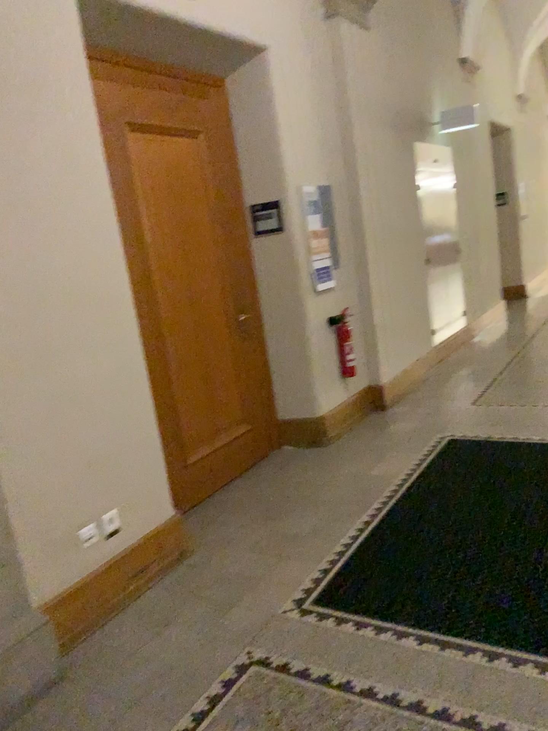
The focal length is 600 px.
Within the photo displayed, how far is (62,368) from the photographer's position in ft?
8.19

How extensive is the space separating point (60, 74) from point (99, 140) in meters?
0.55

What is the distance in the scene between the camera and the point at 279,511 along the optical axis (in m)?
3.38

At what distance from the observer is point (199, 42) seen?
3449 millimetres

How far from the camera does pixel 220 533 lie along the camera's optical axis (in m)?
3.21

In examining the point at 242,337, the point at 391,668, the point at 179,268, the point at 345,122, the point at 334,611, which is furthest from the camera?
the point at 345,122

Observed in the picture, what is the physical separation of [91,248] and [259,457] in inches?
85.0

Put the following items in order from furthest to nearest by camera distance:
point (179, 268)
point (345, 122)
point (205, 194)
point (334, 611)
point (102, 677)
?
1. point (345, 122)
2. point (205, 194)
3. point (179, 268)
4. point (334, 611)
5. point (102, 677)

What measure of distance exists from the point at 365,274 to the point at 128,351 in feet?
8.75

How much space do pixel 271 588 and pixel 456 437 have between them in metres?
2.00

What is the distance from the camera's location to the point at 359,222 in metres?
4.96

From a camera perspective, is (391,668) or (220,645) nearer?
(391,668)

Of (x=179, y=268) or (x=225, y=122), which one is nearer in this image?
(x=179, y=268)

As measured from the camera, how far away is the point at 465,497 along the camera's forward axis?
318 cm

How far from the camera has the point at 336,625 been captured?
230 centimetres

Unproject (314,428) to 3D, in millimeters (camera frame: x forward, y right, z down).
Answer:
(4340, 296, 508)

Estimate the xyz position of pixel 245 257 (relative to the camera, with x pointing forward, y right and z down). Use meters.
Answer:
(4.20, -0.19, -0.70)

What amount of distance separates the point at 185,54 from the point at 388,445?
278 centimetres

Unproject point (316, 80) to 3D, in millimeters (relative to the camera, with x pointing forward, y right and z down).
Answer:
(4574, 334, -2098)

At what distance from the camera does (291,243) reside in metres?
4.17

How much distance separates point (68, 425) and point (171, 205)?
1606mm

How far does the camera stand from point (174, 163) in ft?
11.8

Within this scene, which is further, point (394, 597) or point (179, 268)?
point (179, 268)
